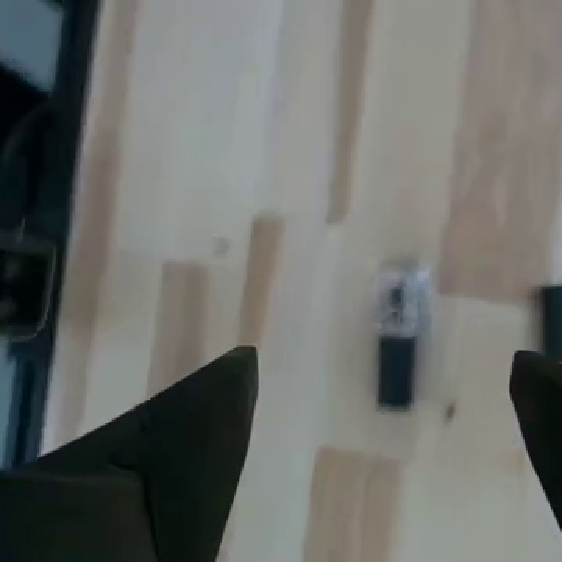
Compared with the fingertips, the dark cap at (397, 373) sits off to the side by 13 mm right.
Counting only the direction the gripper points, the dark cap at (397, 373) is ahead of the jaw tips by 86 mm.
Viewed through the wrist-mounted camera, the dark cap at (397, 373) is displaced vertically from the gripper's boresight by 51 mm down.
